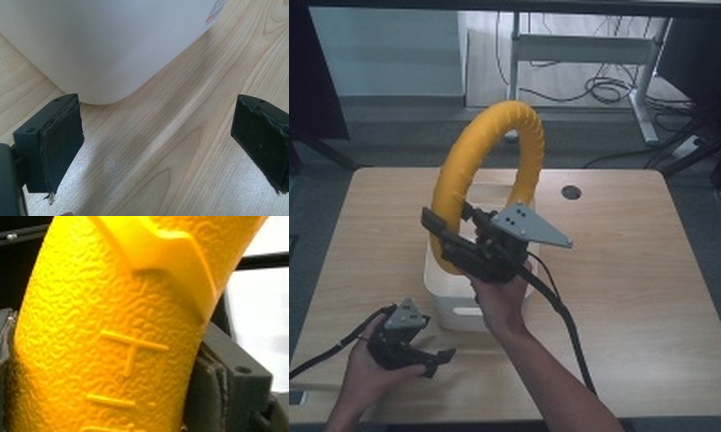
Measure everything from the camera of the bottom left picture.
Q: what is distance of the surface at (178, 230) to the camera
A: 3 inches
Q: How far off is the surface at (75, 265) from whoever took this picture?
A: 3 inches
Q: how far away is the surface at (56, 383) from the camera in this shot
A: 3 inches
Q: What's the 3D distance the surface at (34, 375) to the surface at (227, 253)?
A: 2 inches
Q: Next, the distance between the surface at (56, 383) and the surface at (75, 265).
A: 1 inch
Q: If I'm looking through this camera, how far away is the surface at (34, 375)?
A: 3 inches
